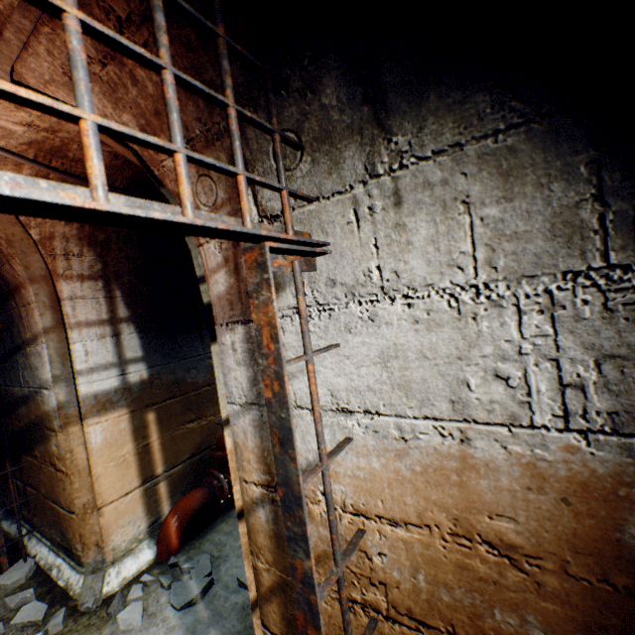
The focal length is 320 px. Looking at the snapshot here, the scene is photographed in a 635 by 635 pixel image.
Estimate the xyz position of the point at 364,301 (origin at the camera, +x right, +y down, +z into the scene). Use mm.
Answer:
(139, -48, 938)

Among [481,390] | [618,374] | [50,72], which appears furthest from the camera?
[50,72]

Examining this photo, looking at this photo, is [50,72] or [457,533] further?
[50,72]

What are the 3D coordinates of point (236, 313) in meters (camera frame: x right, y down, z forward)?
(-0.32, -0.02, 1.24)

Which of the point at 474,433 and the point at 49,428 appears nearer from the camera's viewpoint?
the point at 474,433

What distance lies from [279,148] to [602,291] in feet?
2.66

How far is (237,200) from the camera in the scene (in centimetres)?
112

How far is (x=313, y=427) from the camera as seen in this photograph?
1095 millimetres

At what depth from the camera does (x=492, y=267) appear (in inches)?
29.6

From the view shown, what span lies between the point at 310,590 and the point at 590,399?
30.6 inches

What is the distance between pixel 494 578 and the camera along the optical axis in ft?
2.71

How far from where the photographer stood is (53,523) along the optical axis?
2.77 metres

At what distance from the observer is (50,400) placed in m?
2.47

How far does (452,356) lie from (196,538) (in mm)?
3180

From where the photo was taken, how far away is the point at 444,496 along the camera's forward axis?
0.87 meters

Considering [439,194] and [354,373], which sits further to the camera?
[354,373]

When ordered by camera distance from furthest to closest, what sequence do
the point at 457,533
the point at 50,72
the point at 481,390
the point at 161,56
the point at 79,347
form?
1. the point at 79,347
2. the point at 50,72
3. the point at 457,533
4. the point at 481,390
5. the point at 161,56

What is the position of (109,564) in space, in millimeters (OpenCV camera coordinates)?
(-1633, 1937, 2494)

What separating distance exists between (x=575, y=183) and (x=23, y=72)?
1.78m

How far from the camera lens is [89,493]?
96.3 inches

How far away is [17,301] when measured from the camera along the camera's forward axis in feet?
8.38

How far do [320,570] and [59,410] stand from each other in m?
2.34

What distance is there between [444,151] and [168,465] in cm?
330
